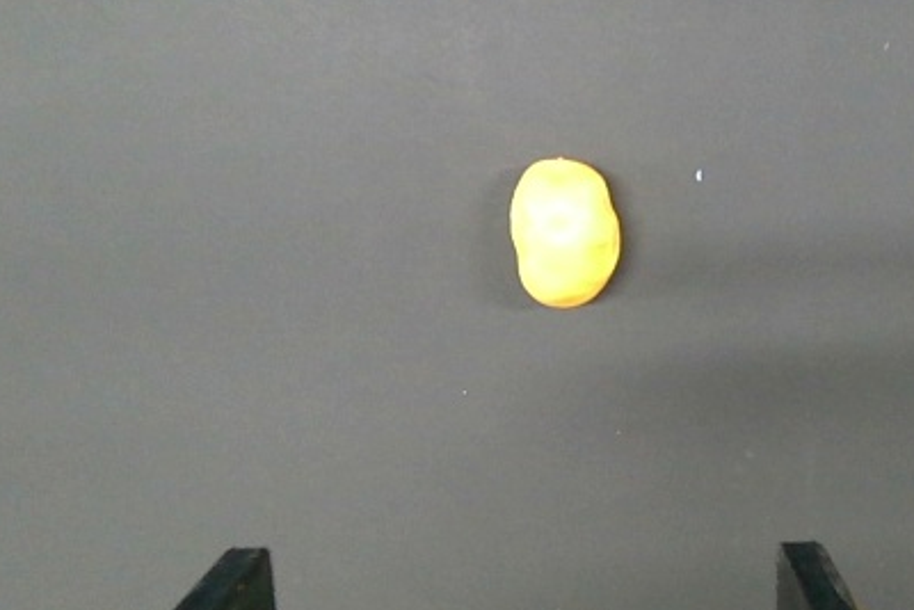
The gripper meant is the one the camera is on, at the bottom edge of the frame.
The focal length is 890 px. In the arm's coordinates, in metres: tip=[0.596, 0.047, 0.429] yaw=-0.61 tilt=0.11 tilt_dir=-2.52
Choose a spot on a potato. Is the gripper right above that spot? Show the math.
Potato: at (565, 234)
Spot straight below the gripper: (592, 248)
Gap right in the image: about -0.016 m
Gap up in the image: about 0.009 m
Image right, in the arm's axes = (cos(yaw), sin(yaw)) = (cos(-0.61), sin(-0.61)) = (0.820, -0.573)
Image up, in the arm's axes = (-sin(yaw), cos(yaw)) = (0.573, 0.820)
Move = gap right * image right + gap up * image up = -0.016 * (0.820, -0.573) + 0.009 * (0.573, 0.820) = (-0.008, 0.017) m
Target = tip + move = (0.596, 0.047) + (-0.008, 0.017) = (0.588, 0.064) m
Length of the move = sqrt((-0.008)^2 + 0.017^2) = 0.019 m
Lined up (within 0.02 m)? 0.019 < 0.02, so yes
